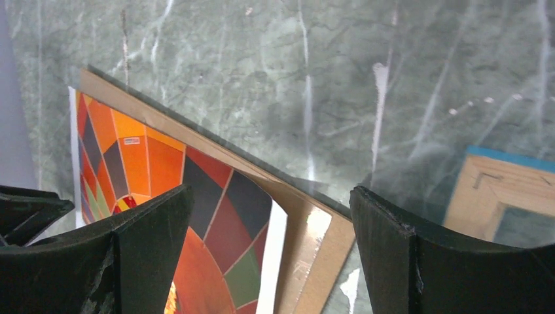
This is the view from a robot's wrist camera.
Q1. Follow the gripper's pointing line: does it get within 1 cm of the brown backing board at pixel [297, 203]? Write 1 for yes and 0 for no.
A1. 0

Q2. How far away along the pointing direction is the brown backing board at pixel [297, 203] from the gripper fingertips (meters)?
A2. 0.007 m.

